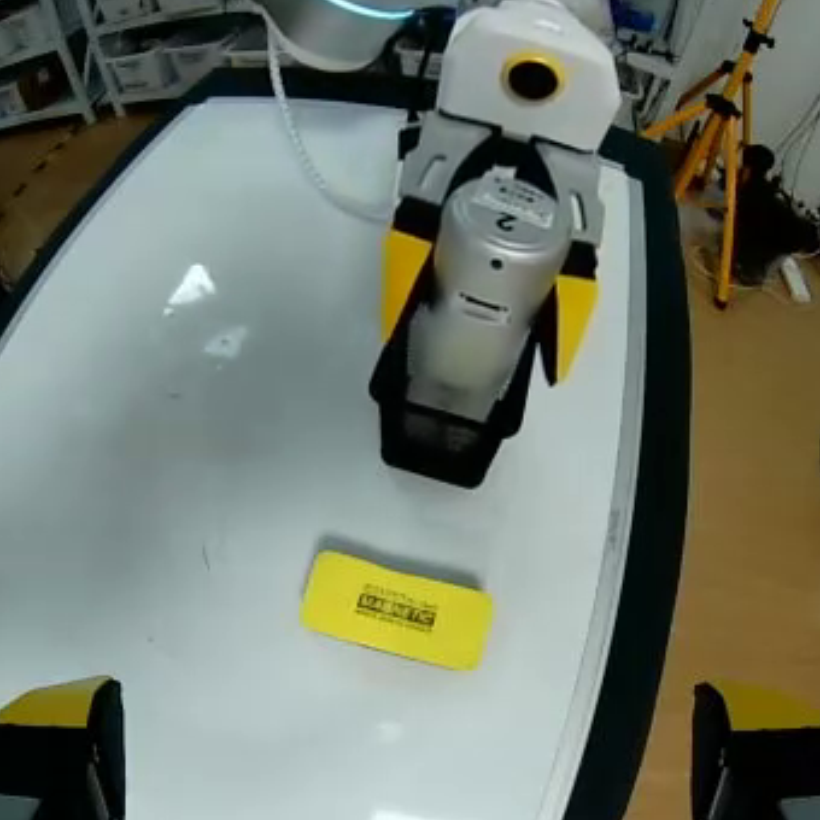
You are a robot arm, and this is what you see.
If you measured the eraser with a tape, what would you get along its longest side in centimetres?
Looks like 11.0 cm.
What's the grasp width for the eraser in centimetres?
That'd be about 4.7 cm.
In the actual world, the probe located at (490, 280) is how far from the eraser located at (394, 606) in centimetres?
Just about 19.0 cm.
